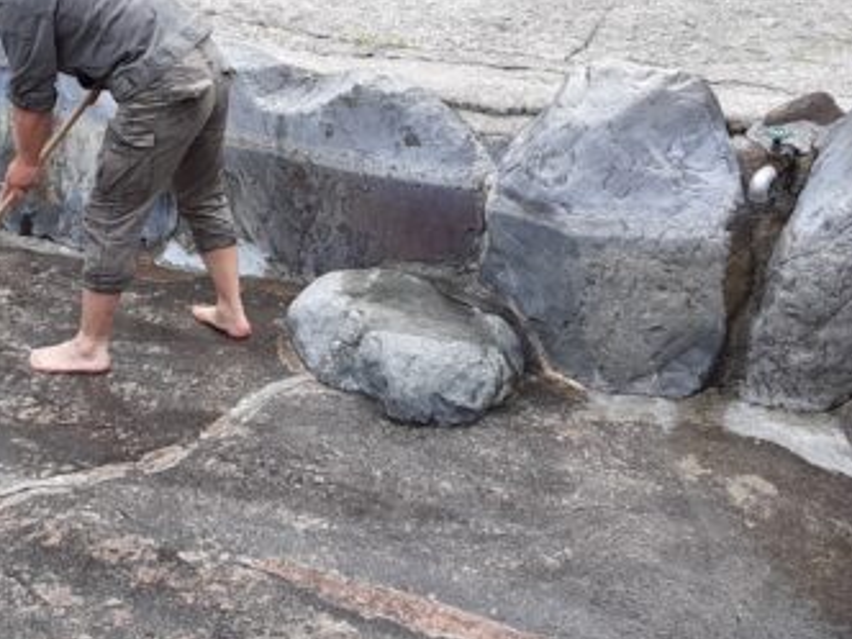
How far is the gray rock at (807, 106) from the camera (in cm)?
427.7
